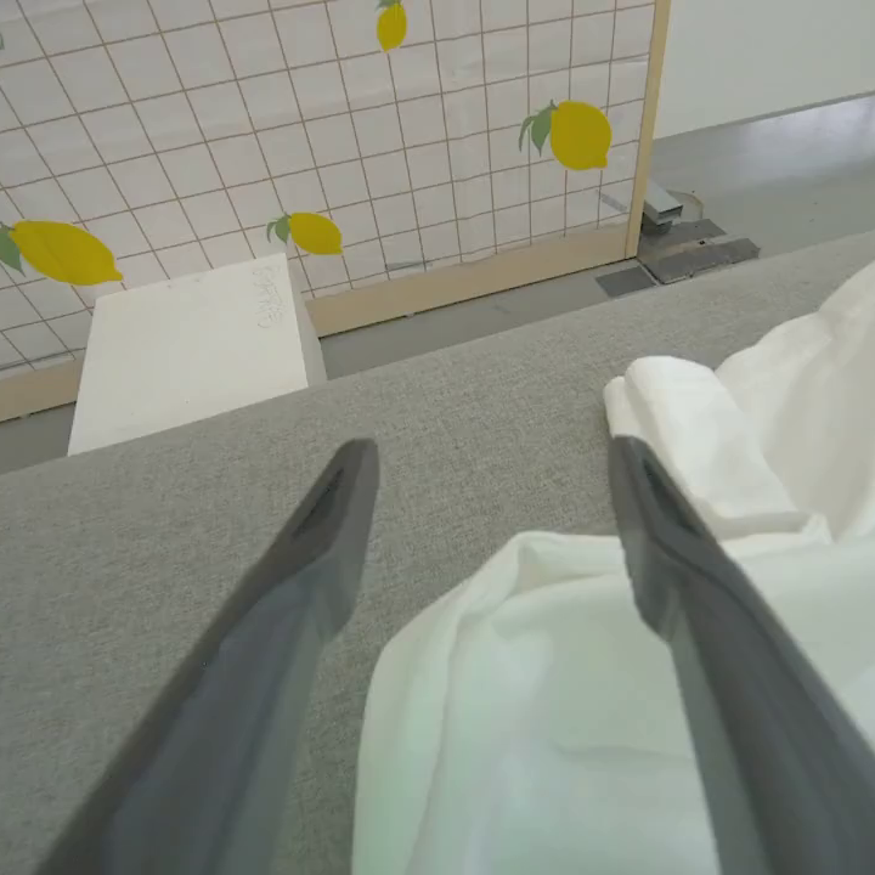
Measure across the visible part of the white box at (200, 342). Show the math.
Physical size ≈ 23.7 cm
Endpoints: (80, 379), (306, 311)
Size in pixels = √((306 − 80)² + (379 − 311)²) = 236 px
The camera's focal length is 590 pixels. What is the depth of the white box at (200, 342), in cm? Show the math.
Distance from the camera = focal length × physical size ÷ size in pixels = 590 × 23.7 ÷ 236 = 59.2 cm
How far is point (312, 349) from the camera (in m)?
0.70
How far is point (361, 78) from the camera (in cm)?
59.4
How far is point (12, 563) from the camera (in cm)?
20.1
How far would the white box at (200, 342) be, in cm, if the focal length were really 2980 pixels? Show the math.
Distance from the camera = focal length × physical size ÷ size in pixels = 2980 × 23.7 ÷ 236 = 299.3 cm
